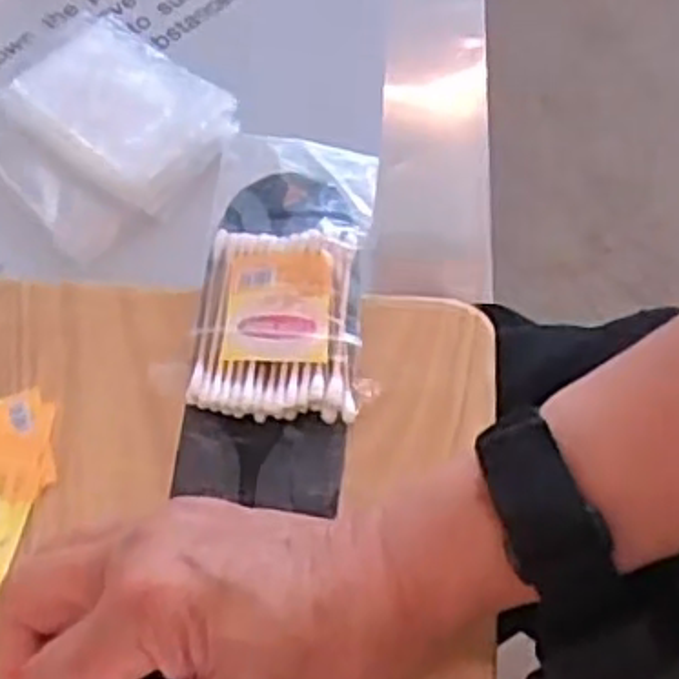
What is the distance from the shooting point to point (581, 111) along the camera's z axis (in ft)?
3.450

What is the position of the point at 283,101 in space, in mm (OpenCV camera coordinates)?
(-33, -138, 581)

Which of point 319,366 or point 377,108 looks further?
point 377,108

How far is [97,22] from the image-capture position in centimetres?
52.2

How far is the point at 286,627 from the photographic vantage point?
0.294m

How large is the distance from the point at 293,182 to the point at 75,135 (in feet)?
0.445

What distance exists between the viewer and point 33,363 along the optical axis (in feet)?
1.302

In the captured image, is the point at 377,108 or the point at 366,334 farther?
the point at 377,108

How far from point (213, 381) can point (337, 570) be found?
0.334ft

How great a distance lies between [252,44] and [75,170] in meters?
0.142

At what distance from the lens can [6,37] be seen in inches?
21.22

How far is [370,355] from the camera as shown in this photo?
39.0cm

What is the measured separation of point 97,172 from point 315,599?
10.30 inches

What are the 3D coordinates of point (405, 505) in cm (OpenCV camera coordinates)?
(1.9, 4.9, 31.8)

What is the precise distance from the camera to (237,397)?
0.376m

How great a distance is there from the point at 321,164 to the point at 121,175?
0.112 metres

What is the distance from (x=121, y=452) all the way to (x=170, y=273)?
0.441ft

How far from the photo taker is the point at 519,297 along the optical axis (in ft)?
3.164

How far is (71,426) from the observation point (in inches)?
15.19

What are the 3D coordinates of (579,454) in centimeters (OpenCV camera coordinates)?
(6.6, 3.1, 29.6)
